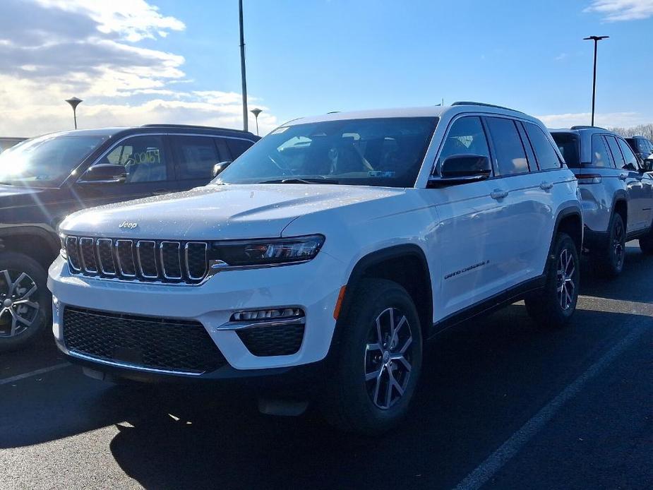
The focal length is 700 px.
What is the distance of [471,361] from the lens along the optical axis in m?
5.56

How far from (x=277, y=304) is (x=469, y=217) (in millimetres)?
1982

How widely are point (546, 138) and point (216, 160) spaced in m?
3.57

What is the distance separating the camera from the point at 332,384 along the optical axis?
11.6ft

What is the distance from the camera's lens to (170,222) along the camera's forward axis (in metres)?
3.58

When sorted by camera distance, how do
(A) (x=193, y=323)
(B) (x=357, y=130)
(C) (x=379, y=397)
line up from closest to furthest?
(A) (x=193, y=323) → (C) (x=379, y=397) → (B) (x=357, y=130)

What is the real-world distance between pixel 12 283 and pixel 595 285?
674 centimetres

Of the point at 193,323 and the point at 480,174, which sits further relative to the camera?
the point at 480,174

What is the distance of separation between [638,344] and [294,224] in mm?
3828

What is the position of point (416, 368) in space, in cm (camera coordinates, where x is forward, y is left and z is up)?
(421, -54, -75)

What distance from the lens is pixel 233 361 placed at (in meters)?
3.31

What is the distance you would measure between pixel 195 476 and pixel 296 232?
4.43 feet

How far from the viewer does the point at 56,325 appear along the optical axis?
3.97 m

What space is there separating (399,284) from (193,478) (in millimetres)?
1614

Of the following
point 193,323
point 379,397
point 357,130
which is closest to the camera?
point 193,323

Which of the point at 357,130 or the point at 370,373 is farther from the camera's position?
the point at 357,130

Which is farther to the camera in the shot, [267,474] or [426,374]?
[426,374]

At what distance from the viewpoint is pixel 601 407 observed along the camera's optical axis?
4430 millimetres

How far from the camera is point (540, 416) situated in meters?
4.30

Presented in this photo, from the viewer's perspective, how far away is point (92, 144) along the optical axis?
6.74 metres

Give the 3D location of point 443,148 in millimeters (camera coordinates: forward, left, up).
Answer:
(4816, -807, 663)

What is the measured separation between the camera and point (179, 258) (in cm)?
344

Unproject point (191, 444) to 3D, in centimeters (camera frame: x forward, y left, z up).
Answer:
(397, 77, -113)
